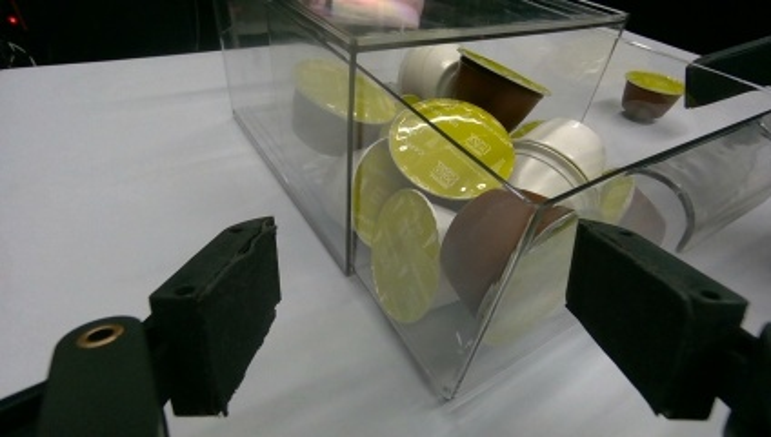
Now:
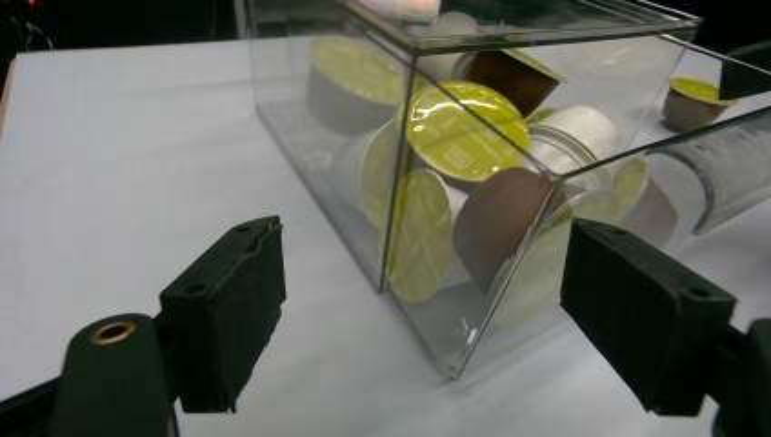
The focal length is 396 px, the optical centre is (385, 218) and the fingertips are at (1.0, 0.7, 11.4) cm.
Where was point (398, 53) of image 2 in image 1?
[345, 55]
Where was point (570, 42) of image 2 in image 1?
[508, 37]
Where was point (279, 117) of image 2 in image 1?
[256, 123]
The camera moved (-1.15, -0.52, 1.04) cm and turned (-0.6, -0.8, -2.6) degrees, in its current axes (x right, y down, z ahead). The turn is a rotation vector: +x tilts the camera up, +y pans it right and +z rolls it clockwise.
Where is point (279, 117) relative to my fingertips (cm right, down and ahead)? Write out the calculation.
Match in image 1: (256, 123)
Lens distortion: small
Corrected for the turn = (256, 123) rotated by (0.6, 0.8, 2.6) degrees = (266, 113)
Parallax in x = 266 - 279 = -13 px
Pixels from centre = 266 - 385 = -119 px
Depth = (focal length · move right - pixels from centre · move ahead) / parallax = (396 · (-1.15) - (-119) · 1.04) / (-13) = (-455.4 - (-123.76)) / (-13) = -331.64 / (-13) = 25.5 cm
Right of the camera = (x - centre x) · depth / focal length = (279 - 385) · 25.5 / 396 = -6.8 cm
Down from the camera = (y - centre y) · depth / focal length = (117 - 218) · 25.5 / 396 = -6.5 cm
Offset = (right, down, depth) - fingertips = (-6.8, -6.5, 25.5) - (1.0, 0.7, 11.4) = (-7.8, -7.2, 14.1) cm
Between the fingers? no
